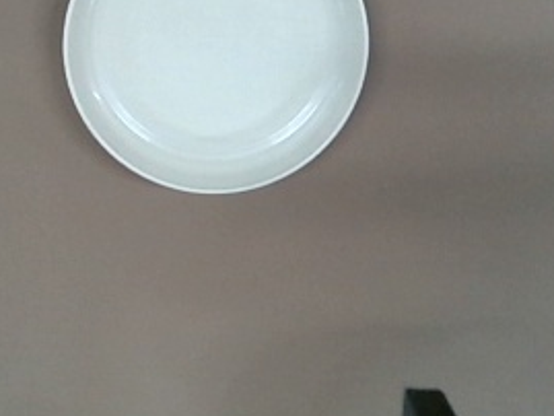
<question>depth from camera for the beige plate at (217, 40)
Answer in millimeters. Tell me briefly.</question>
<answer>Depth: 526 mm.</answer>
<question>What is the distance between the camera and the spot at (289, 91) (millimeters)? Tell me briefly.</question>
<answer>Maybe 546 mm.</answer>
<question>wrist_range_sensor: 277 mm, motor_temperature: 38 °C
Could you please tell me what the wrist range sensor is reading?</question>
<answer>277 mm</answer>
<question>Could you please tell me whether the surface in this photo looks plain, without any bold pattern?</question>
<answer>Yes, it looks plain.</answer>
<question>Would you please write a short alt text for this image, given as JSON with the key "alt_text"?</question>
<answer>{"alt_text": "A pale, empty round plate, partly cut off by the top edge, on a plain brownish-grey surface, with a small dark shape at the bottom edge."}</answer>
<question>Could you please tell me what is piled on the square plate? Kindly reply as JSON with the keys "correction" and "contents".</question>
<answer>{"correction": "The plate has a rounded edge rather than a square one, and nothing is piled on the part in view.", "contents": null}</answer>
